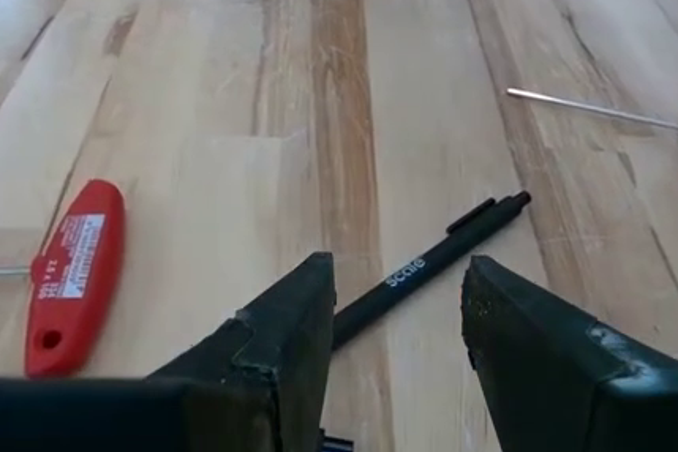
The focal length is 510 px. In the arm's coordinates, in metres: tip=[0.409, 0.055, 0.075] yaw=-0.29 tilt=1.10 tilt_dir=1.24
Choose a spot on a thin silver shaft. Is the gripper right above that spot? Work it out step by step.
Thin silver shaft: pixel (514, 92)
Going straight down, the gripper lands at: (361, 409)
Offset right in the picture ≈ 0.086 m
Offset up in the picture ≈ 0.169 m
Picture right, in the arm's axes = (cos(yaw), sin(yaw)) = (cos(-0.29), sin(-0.29)) = (0.958, -0.286)
Picture up, in the arm's axes = (-sin(yaw), cos(yaw)) = (0.286, 0.958)
Move = offset right × picture right + offset up × picture up = 0.086 × (0.958, -0.286) + 0.169 × (0.286, 0.958) = (0.131, 0.137) m
New position = tip + move = (0.409, 0.055) + (0.131, 0.137) = (0.540, 0.192) m
Length of the move = √(0.131² + 0.137²) = 0.190 m
Lined up (within 0.02 m)? 0.190 ≥ 0.02, so no
